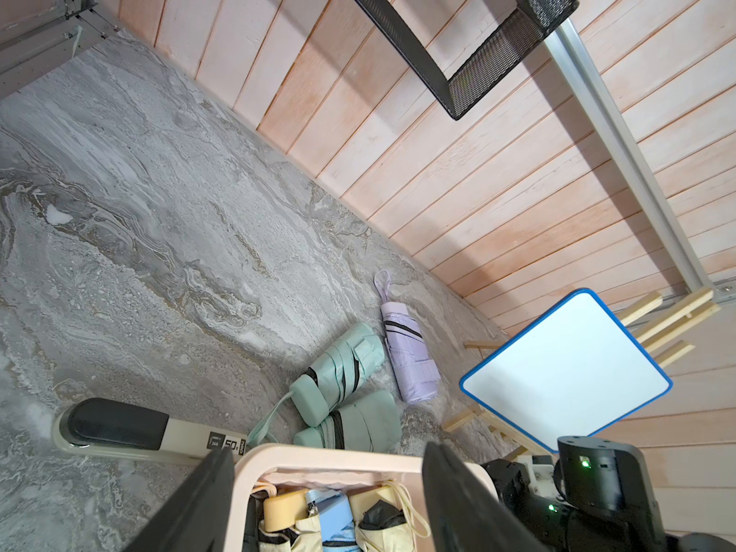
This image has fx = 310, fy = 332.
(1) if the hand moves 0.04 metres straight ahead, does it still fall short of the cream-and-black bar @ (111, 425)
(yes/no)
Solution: Yes.
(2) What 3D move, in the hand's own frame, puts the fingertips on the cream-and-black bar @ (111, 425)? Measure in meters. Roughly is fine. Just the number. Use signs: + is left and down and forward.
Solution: [+0.16, +0.10, +0.09]
